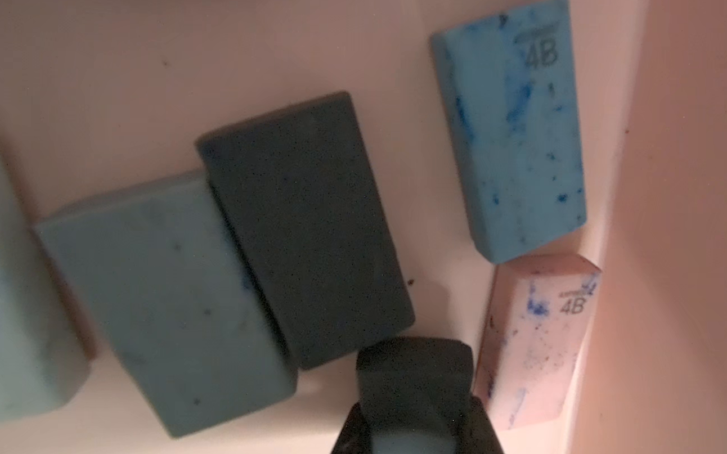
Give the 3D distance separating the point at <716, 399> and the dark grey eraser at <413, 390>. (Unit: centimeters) Looks like 5.9 centimeters.
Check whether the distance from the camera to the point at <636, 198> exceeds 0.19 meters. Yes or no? No.
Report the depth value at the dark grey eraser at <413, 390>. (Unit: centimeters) About 7.5 centimeters from the camera.
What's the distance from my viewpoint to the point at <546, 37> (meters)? 0.059 meters.
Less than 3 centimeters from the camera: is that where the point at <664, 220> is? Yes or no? No.
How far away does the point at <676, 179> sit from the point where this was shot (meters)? 0.066 meters from the camera.
